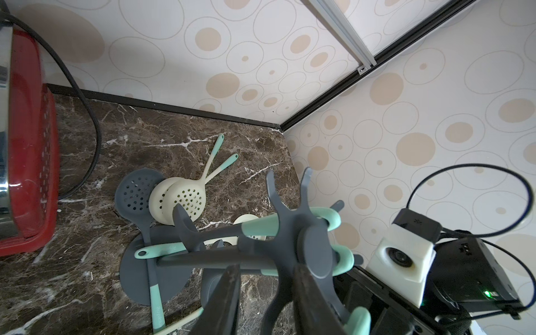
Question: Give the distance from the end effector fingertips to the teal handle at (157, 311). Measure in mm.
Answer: 384 mm

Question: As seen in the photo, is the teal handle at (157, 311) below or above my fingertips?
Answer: below

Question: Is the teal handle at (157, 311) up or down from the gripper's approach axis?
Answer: down

